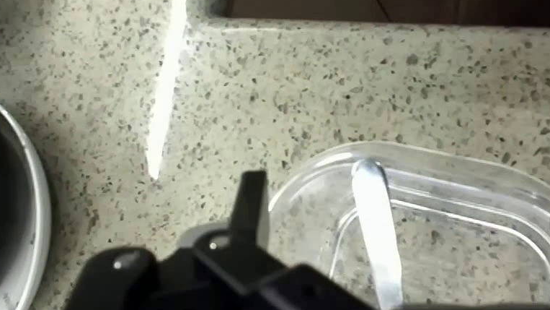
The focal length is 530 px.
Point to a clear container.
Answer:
(464,179)

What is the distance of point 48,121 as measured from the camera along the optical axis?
13.38 inches

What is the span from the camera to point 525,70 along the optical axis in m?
0.232

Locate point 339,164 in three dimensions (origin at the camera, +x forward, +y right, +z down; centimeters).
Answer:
(25.5, 3.1, 0.5)

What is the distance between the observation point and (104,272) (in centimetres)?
10.7

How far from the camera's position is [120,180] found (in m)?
0.313

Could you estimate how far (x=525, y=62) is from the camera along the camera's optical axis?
0.232 meters

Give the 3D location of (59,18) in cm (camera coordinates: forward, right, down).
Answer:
(34.8, -13.7, -8.7)

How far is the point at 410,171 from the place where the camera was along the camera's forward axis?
244 millimetres

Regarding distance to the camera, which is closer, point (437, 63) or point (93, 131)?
point (437, 63)

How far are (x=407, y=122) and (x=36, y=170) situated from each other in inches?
7.81

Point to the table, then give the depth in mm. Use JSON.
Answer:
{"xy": [429, 89], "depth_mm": 248}

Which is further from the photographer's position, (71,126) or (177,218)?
(71,126)

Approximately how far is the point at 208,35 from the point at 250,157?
0.076 m

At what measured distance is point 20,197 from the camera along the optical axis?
1.010 feet

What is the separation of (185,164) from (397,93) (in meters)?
0.122

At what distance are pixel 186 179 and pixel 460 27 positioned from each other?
0.164 m

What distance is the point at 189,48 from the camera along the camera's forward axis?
1.003ft

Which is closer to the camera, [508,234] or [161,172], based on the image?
[508,234]
